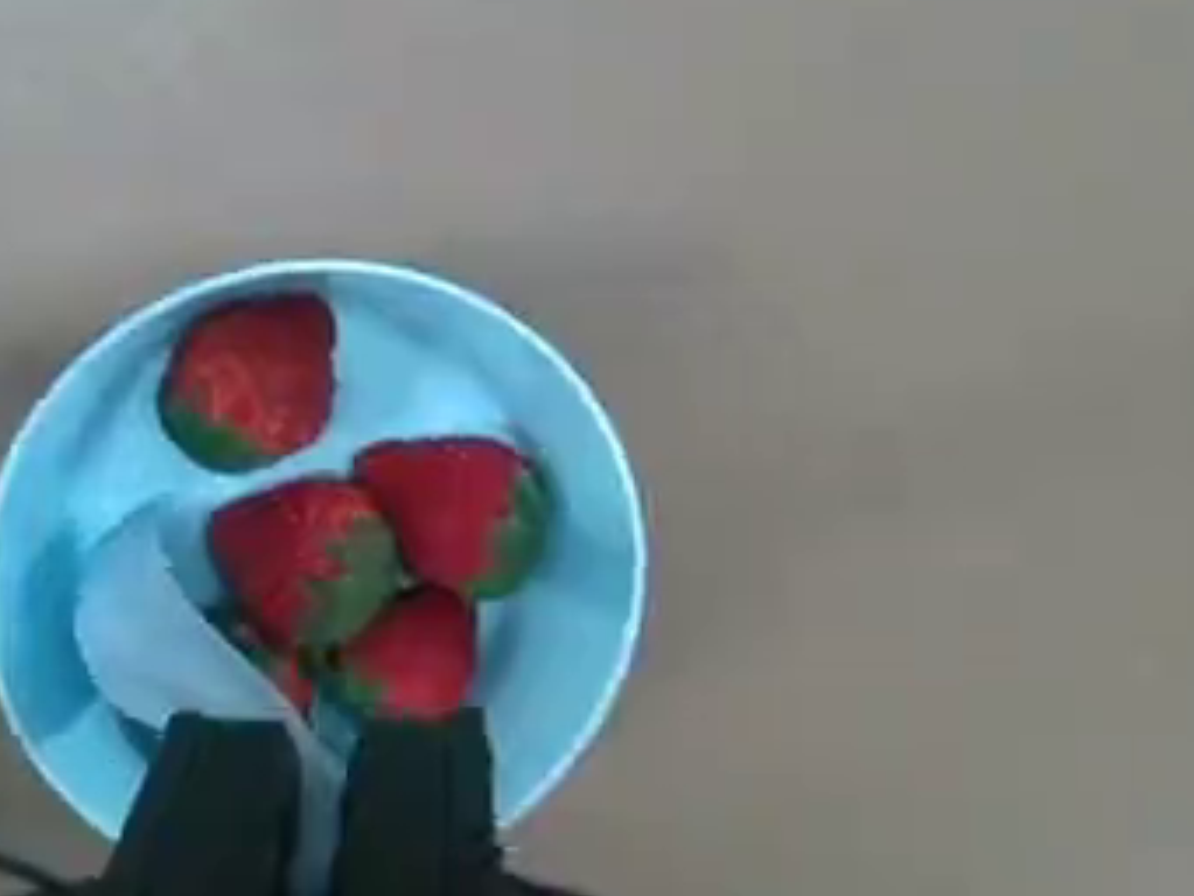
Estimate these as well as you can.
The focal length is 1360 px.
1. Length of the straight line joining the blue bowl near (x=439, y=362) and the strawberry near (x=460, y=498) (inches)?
about 1.2in
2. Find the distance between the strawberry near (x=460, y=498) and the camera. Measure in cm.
about 25.9cm
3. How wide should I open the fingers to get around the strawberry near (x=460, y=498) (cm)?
about 3.0cm
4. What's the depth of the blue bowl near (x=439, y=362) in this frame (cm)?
about 27.3cm
